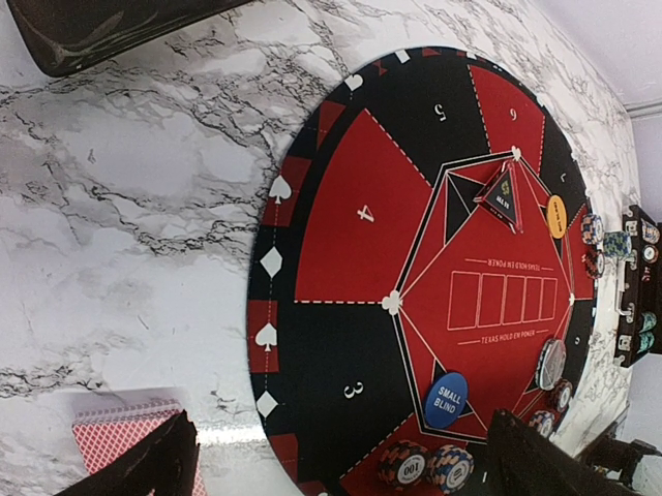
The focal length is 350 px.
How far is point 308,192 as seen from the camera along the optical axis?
0.204 metres

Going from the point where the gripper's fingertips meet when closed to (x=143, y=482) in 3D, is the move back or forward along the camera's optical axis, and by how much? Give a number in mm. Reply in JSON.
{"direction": "back", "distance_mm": 31}

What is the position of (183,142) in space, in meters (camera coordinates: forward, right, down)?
(0.172, -0.084, -0.062)

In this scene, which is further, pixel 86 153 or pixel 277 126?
pixel 277 126

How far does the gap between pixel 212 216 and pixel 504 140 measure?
0.273 metres

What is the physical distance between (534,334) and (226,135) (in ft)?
1.114

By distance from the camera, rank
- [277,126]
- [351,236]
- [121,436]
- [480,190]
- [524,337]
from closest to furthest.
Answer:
[121,436], [277,126], [351,236], [480,190], [524,337]

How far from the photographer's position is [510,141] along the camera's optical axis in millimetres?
304

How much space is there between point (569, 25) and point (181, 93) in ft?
2.054

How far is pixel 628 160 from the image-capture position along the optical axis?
546mm

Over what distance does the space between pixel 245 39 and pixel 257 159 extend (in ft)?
0.268

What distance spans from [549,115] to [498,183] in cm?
17.8

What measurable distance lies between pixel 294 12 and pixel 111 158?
0.154m

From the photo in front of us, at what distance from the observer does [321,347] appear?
20.8cm

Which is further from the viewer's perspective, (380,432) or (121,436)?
(380,432)

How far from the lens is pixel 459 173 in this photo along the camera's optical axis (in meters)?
0.266

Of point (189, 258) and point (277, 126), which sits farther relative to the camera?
point (277, 126)

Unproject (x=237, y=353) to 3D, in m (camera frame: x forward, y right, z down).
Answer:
(0.186, -0.056, 0.056)

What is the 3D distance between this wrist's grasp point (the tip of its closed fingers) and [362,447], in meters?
0.155

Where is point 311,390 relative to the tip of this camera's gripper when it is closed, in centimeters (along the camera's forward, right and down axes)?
(11.2, -1.7, 3.0)

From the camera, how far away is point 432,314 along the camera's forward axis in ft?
0.823

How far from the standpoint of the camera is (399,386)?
237 mm

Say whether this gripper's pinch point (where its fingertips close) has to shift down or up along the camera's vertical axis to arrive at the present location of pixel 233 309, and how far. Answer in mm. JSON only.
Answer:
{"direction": "up", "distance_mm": 23}

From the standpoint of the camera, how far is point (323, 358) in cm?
20.9

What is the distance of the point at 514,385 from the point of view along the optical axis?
0.309 m

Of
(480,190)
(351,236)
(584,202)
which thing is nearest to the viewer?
(351,236)

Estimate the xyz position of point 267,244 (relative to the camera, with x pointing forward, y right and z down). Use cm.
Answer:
(19.3, -3.9, -0.6)
